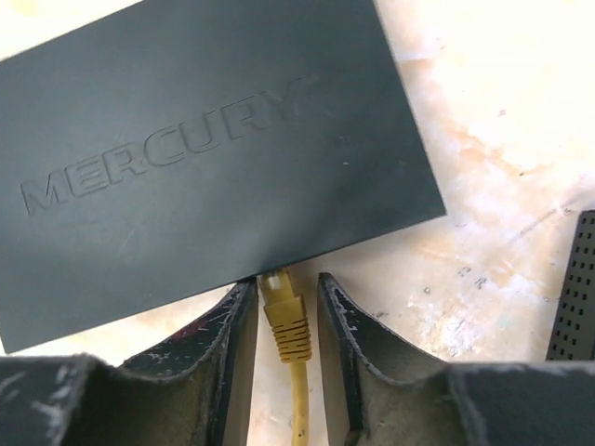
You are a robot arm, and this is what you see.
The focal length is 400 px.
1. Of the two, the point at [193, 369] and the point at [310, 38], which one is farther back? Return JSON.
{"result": "point at [310, 38]"}
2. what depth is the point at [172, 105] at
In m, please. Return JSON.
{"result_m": 0.132}
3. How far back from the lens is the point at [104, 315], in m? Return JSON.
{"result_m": 0.136}
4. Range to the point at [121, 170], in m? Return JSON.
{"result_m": 0.134}
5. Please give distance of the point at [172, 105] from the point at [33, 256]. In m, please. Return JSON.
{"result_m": 0.072}
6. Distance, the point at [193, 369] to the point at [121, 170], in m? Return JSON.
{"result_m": 0.092}
